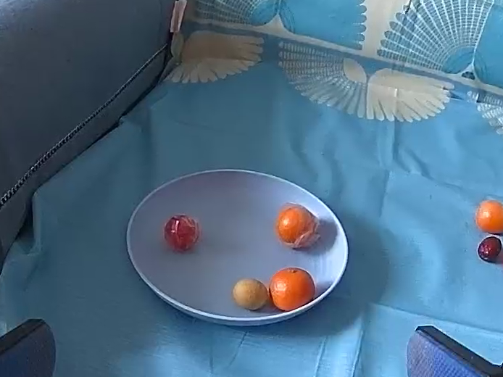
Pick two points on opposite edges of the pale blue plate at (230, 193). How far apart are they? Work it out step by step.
Real size ≈ 19.8 cm
Opposite edges: (128, 221), (343, 273)
Size in the image = √((343 − 128)² + (273 − 221)²) = 221 px
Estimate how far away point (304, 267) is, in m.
0.483
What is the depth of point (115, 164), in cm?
59.8
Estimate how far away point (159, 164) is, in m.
0.604
